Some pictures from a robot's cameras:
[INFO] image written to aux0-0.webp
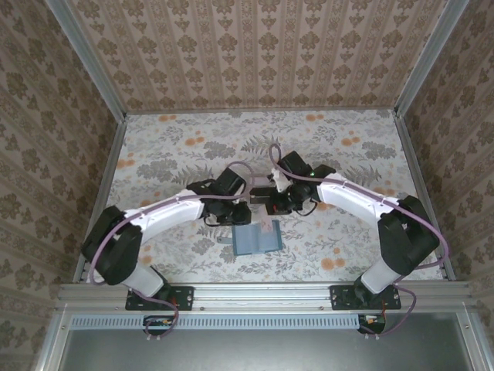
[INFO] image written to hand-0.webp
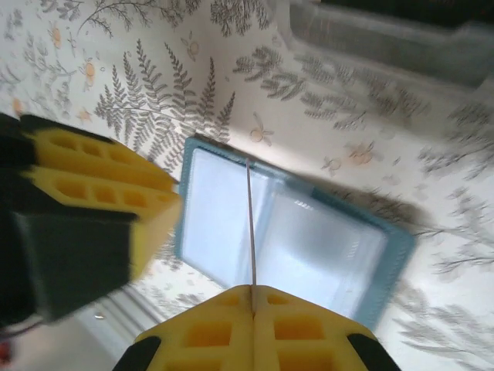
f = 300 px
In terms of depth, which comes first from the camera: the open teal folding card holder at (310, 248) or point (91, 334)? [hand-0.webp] The open teal folding card holder at (310, 248)
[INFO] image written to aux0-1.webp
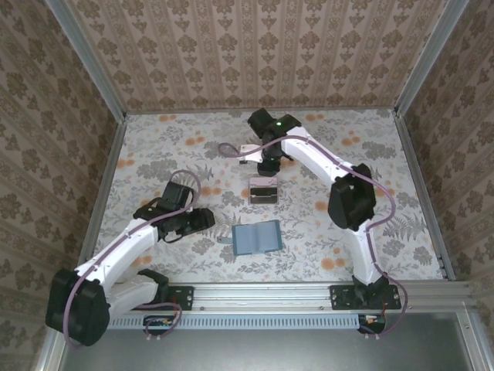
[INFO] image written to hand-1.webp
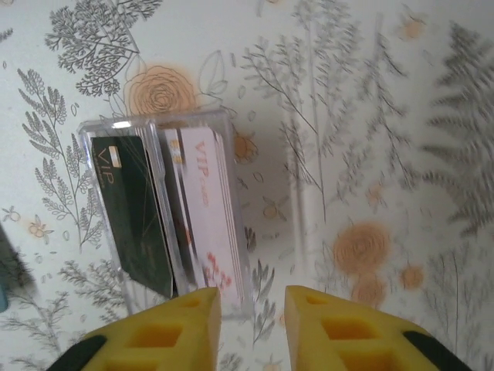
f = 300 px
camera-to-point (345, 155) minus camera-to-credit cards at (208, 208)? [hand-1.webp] 6.1 centimetres
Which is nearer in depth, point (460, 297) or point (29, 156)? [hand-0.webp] Point (29, 156)
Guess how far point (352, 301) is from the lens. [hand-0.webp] 16.7 centimetres
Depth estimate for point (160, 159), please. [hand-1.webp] 13.5 centimetres
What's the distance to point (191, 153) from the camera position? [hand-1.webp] 13.7 centimetres
